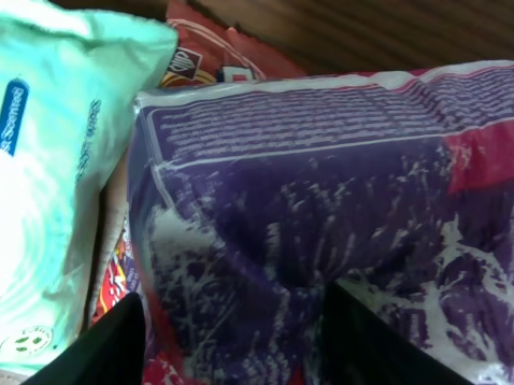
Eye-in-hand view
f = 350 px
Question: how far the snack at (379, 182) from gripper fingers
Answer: approximately 5 cm

